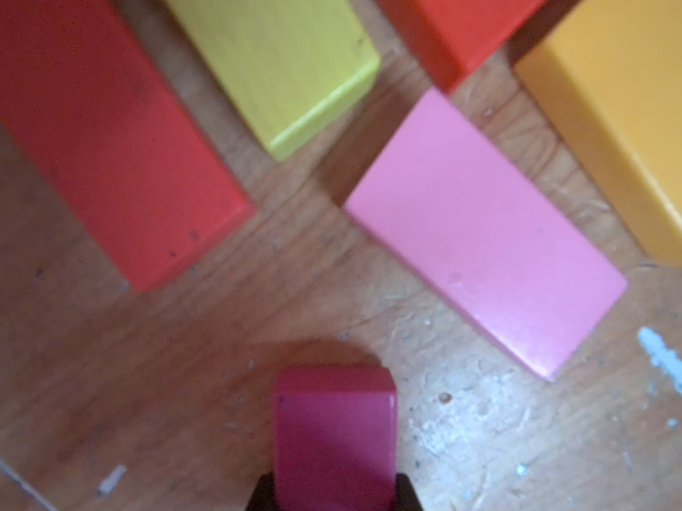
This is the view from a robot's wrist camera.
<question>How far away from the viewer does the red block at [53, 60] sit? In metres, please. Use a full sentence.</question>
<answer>The red block at [53, 60] sits 0.064 m from the camera.</answer>
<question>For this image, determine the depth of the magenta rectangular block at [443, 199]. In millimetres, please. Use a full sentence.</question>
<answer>The estimated depth of the magenta rectangular block at [443, 199] from the camera is 67 mm.</answer>
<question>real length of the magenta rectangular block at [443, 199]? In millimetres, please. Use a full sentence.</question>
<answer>The estimate for the length of the magenta rectangular block at [443, 199] is 56 mm.</answer>
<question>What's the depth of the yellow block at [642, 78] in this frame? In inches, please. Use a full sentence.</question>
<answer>From where the picture was taken, the yellow block at [642, 78] is about 2.6 in away.</answer>
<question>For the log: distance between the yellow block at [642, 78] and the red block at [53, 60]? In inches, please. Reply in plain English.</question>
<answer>Straight-line distance, the yellow block at [642, 78] to the red block at [53, 60]: 4.4 in.</answer>
